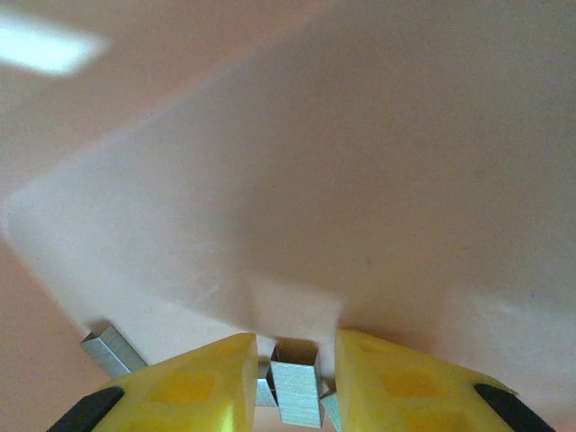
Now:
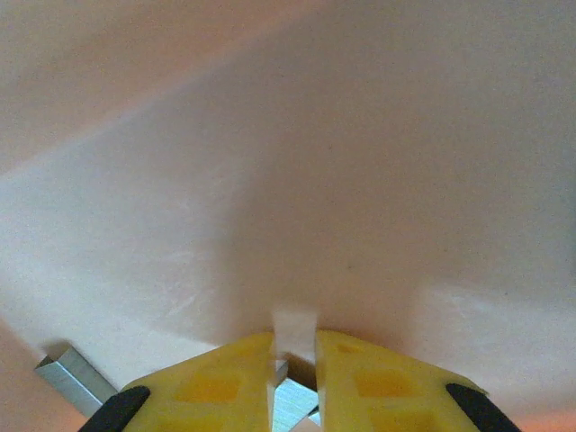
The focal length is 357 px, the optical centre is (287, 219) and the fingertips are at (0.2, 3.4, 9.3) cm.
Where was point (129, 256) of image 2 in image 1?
[160, 243]
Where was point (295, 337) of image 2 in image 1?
[315, 329]
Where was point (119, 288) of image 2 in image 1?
[152, 274]
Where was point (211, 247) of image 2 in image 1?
[231, 239]
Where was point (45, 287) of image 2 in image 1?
[88, 270]
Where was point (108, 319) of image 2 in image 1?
[142, 302]
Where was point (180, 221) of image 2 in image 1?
[206, 212]
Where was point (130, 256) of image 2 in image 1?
[161, 243]
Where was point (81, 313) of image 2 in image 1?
[119, 296]
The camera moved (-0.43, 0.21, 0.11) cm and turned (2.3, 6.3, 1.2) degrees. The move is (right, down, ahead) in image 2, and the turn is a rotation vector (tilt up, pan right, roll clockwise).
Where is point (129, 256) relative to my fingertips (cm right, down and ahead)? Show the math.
In image 1: (160, 243)
Lens distortion: small
Without the rotation = (160, 243) rotated by (-2.3, -6.3, -1.2) degrees = (114, 262)
Shift in x = 114 - 129 = -15 px
Pixels from centre = 114 - 287 = -173 px
Depth = (focal length * move right - pixels from centre * move ahead) / shift = (357 * (-0.43) - (-173) * 0.11) / (-15) = (-153.51 - (-19.03)) / (-15) = -134.48 / (-15) = 9.0 cm
Right of the camera = (x - centre x) * depth / focal length = (129 - 287) * 9.0 / 357 = -4.0 cm
Down from the camera = (y - centre y) * depth / focal length = (256 - 219) * 9.0 / 357 = 0.9 cm
From the fingertips = (right, down, depth) - fingertips = (-4.0, 0.9, 9.0) - (0.2, 3.4, 9.3) = (-4.2, -2.5, -0.3) cm
Between the fingers? no
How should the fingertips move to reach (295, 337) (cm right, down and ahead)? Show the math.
In image 1: (315, 329)
Lens distortion: small
Without the rotation = (315, 329) rotated by (-2.3, -6.3, -1.2) degrees = (278, 344)
Shift in x = 278 - 295 = -17 px
Pixels from centre = 278 - 287 = -9 px
Depth = (focal length * move right - pixels from centre * move ahead) / shift = (357 * (-0.43) - (-9) * 0.11) / (-17) = (-153.51 - (-0.99)) / (-17) = -152.52 / (-17) = 9.0 cm
Right of the camera = (x - centre x) * depth / focal length = (295 - 287) * 9.0 / 357 = 0.2 cm
Down from the camera = (y - centre y) * depth / focal length = (337 - 219) * 9.0 / 357 = 3.0 cm
From the fingertips = (right, down, depth) - fingertips = (0.2, 3.0, 9.0) - (0.2, 3.4, 9.3) = (0.0, -0.4, -0.3) cm
Between the fingers? yes
